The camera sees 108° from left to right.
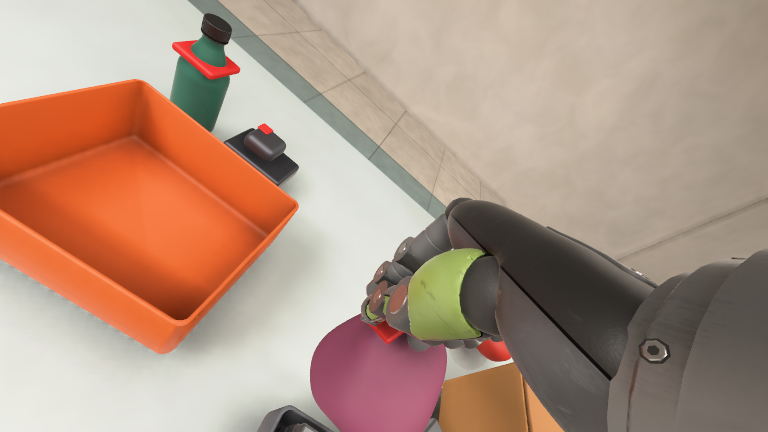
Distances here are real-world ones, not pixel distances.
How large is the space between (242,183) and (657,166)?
3.82m

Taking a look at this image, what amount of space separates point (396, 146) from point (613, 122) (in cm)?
210.7

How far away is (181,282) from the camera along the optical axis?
1.000 feet

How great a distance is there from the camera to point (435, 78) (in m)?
2.92

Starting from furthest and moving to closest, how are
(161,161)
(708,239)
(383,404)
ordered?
(708,239), (161,161), (383,404)

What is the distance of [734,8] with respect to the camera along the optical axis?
2.11m

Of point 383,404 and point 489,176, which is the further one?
point 489,176

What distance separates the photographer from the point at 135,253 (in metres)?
0.29

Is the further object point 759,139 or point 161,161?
point 759,139

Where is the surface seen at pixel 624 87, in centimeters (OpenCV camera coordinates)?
(215.2, -115.0, 254.1)

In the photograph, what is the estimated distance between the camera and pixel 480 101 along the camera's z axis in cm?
292.1

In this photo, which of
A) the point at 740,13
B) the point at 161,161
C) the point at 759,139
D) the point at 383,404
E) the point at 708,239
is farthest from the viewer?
the point at 708,239

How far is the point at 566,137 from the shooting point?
2.89m

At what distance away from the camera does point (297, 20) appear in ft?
8.82

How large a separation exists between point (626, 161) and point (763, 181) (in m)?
1.14

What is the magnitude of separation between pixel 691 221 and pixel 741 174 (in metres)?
0.57

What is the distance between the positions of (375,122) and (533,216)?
7.500 feet

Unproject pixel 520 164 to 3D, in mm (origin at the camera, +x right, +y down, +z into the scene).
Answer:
(1522, -574, 3166)

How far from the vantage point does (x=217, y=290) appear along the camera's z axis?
0.796 ft

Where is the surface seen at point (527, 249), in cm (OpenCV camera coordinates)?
(4.0, 0.9, 7.9)

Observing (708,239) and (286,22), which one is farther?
(708,239)

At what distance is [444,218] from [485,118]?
3.21 m

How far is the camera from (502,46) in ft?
8.58
